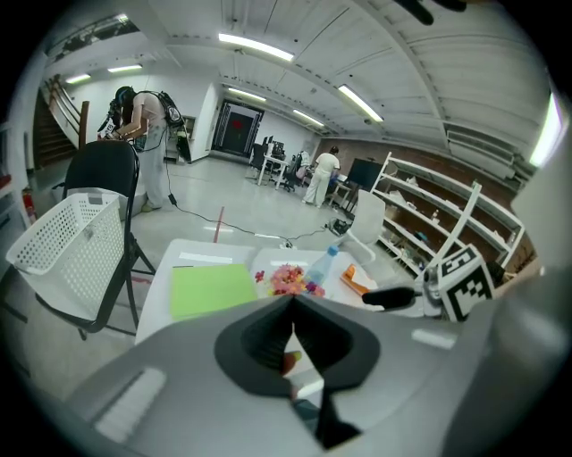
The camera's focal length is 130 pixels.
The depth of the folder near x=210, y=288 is 0.33 meters.
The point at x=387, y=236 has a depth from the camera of 2.62 meters.
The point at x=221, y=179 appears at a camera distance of 2.66 meters.
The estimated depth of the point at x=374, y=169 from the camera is 3.08 meters.
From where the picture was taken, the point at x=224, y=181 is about 2.64 meters away.
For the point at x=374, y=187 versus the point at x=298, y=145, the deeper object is the point at x=298, y=145.
